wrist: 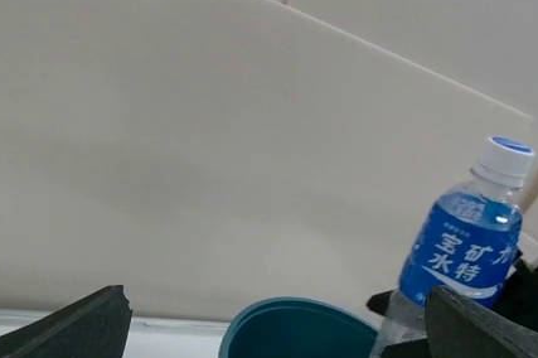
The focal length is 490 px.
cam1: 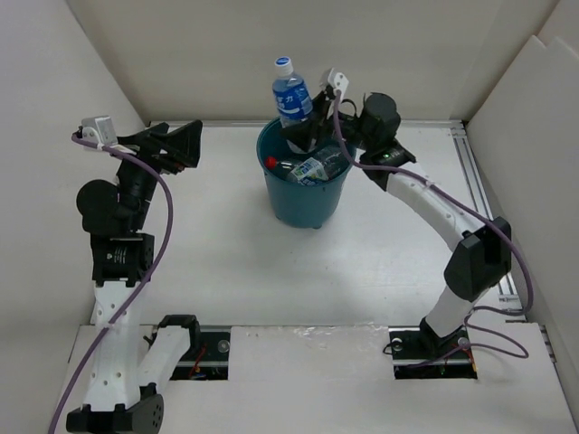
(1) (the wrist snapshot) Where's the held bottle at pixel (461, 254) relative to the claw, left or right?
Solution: right
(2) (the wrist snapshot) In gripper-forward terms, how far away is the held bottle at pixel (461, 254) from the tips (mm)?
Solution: about 101 millimeters
